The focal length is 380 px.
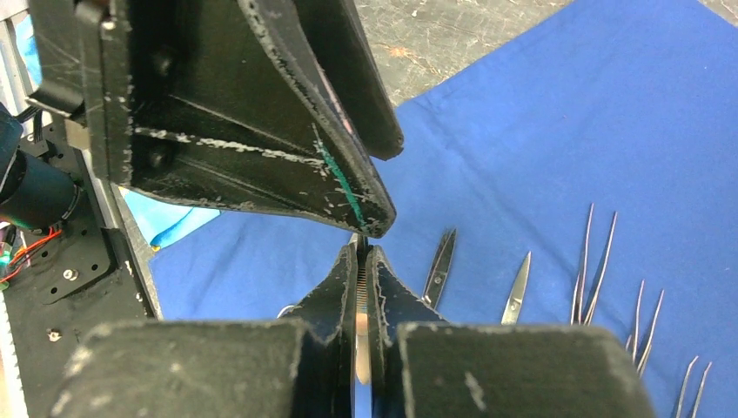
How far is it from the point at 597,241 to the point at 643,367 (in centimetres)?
9.6

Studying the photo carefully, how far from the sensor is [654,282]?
0.955ft

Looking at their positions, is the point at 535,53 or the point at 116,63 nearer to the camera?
the point at 116,63

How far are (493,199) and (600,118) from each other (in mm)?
130

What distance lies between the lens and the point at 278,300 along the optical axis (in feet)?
1.042

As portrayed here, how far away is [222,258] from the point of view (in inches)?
13.17

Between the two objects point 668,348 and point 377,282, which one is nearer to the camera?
point 377,282

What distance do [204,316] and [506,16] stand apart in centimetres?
42.5

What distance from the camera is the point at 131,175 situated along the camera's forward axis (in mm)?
101

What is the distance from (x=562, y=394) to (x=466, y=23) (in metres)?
0.445

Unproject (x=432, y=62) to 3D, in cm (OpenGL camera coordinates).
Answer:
(6.9, 15.6, -39.5)

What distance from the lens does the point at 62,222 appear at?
358 millimetres

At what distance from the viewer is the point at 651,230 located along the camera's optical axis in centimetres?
30.5

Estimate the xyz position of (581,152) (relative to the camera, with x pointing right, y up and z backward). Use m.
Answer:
(0.192, 0.052, -0.335)

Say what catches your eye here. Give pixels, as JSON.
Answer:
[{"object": "thin serrated metal instrument", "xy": [360, 287]}]

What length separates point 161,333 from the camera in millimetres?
34

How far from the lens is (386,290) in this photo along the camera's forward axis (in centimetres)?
9.7

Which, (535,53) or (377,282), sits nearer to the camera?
(377,282)
